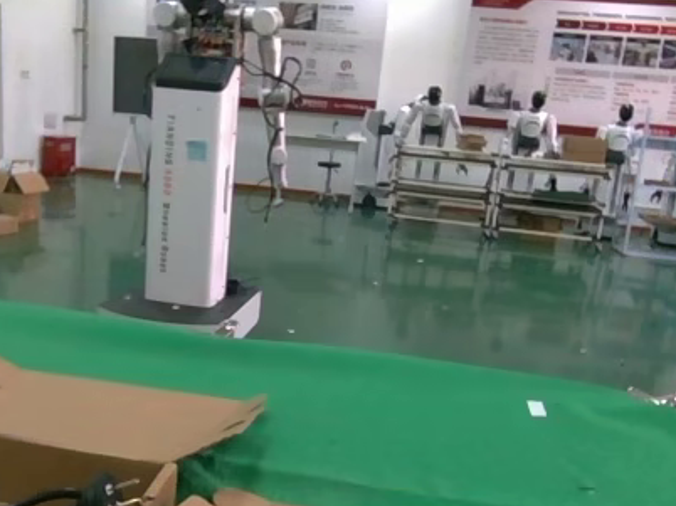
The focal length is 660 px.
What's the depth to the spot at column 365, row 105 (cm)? 651.6 cm
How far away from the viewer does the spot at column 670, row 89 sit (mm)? 6176 mm
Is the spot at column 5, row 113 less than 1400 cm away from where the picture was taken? yes
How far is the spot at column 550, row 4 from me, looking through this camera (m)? 6.198 m
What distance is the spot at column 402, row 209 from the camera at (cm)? 622.8 cm
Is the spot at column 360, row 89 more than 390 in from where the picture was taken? no
